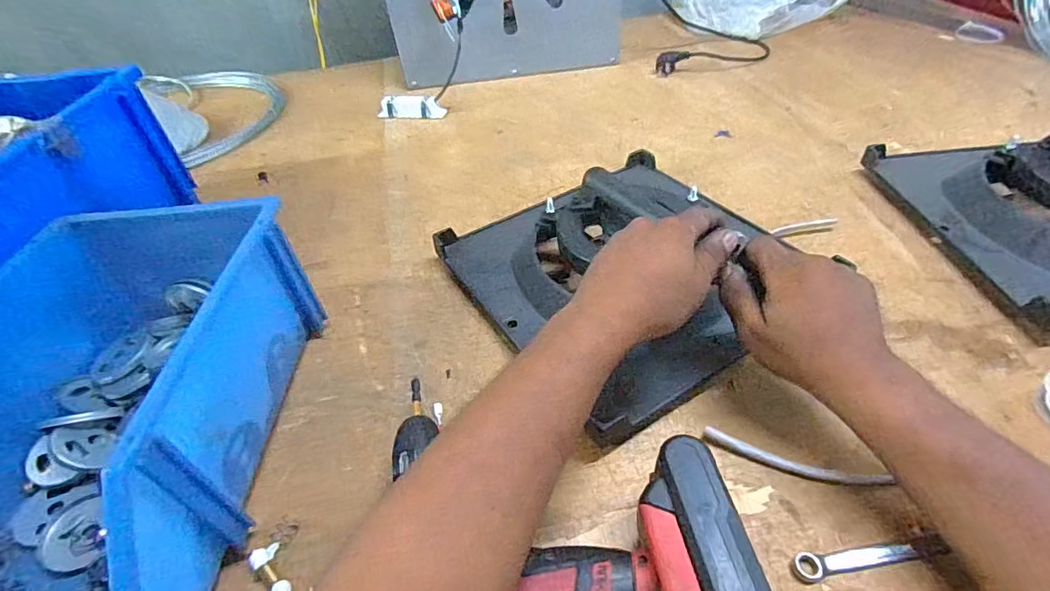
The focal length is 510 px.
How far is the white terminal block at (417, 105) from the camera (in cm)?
84.9
